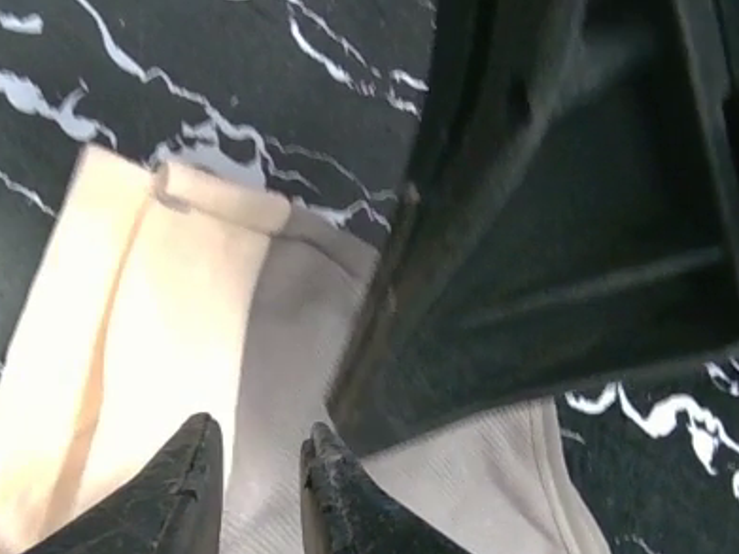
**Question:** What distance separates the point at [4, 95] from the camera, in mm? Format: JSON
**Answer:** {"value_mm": 205}

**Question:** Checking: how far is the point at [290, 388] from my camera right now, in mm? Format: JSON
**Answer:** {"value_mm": 218}

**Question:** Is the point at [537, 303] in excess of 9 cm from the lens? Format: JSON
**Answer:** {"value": true}

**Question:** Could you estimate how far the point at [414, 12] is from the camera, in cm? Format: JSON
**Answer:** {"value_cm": 29.9}

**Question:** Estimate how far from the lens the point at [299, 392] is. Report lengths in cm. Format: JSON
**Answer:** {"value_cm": 22.0}

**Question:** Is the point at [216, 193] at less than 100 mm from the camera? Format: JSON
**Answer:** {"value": false}

